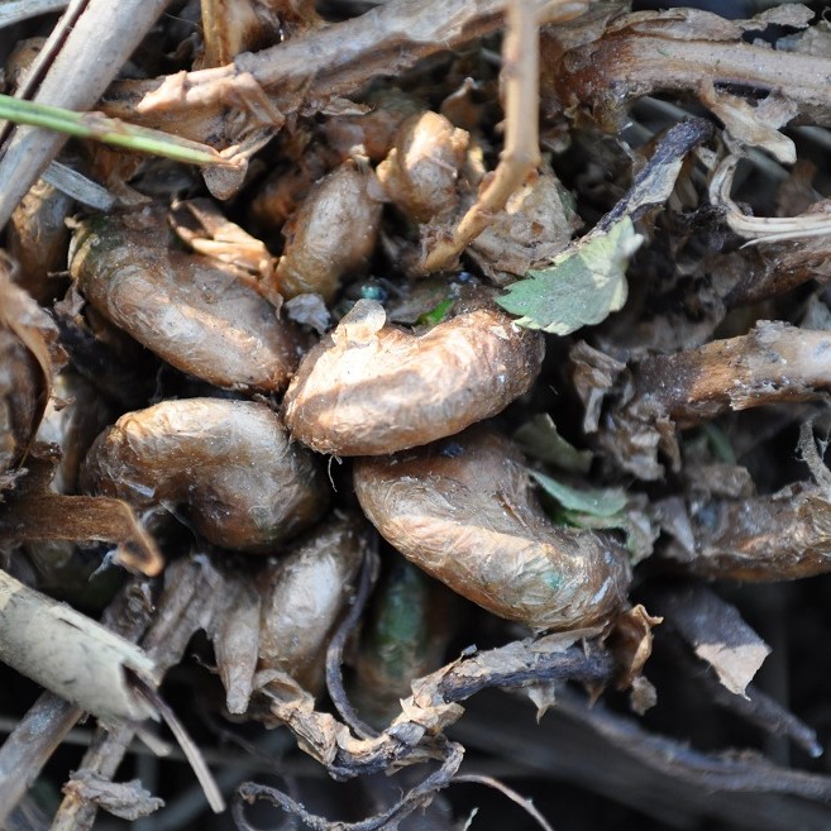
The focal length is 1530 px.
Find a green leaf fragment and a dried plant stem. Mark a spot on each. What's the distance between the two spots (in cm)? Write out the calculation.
Green leaf fragment: at (576, 283), depth ≈ 14.4 cm
Dried plant stem: at (22, 624), depth ≈ 14.1 cm
Difference in the image plane ≈ 6.0 cm
Depth difference = 14.4 - 14.1 = 0.3 cm
Straight-line distance = √(difference in the image plane² + depth difference²) = √(6.0² + 0.3²) = 6.0 cm
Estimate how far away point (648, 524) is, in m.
0.15
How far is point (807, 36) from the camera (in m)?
0.15
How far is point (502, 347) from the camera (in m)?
0.14
